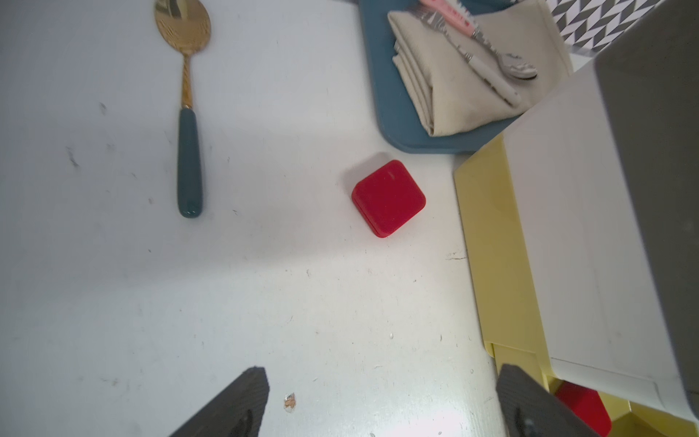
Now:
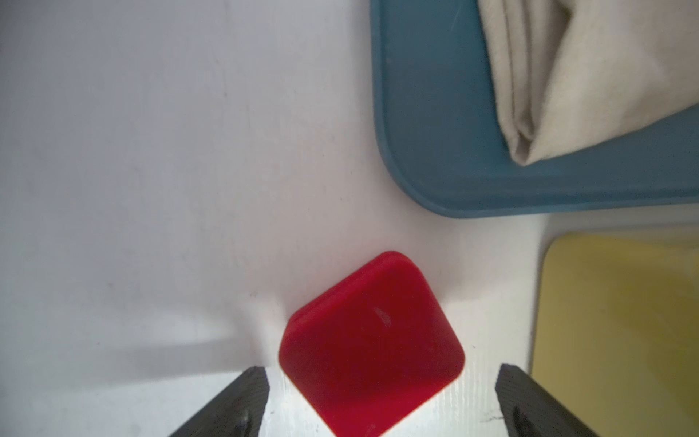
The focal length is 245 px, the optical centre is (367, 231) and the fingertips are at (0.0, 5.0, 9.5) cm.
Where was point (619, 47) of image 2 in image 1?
[452, 97]
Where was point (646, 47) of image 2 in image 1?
[463, 98]
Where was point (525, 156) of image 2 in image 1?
[432, 133]
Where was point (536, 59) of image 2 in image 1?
[428, 103]
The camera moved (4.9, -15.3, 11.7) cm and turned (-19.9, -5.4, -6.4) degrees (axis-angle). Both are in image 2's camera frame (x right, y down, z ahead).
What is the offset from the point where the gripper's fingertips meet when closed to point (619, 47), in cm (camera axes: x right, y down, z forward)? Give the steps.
In image 1: (452, 97)
Lens distortion: small, but non-square pixels can throw off triangulation
Depth ≈ 8.8 cm
Right of the camera ≈ 9.0 cm
Down from the camera ≈ -6.3 cm
From the fingertips = (right, down, depth) - fingertips = (9.0, -6.3, 8.8) - (0.0, 5.0, 9.5) = (9.0, -11.3, -0.7) cm
Would the fingertips close on that exact spot? no
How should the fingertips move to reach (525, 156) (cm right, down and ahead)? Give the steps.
In image 1: (432, 133)
Lens distortion: small, but non-square pixels can throw off triangulation
Depth ≈ 10.3 cm
Right of the camera ≈ 6.6 cm
Down from the camera ≈ -3.0 cm
From the fingertips = (right, down, depth) - fingertips = (6.6, -3.0, 10.3) - (0.0, 5.0, 9.5) = (6.6, -8.0, 0.8) cm
Would the fingertips close on that exact spot? no
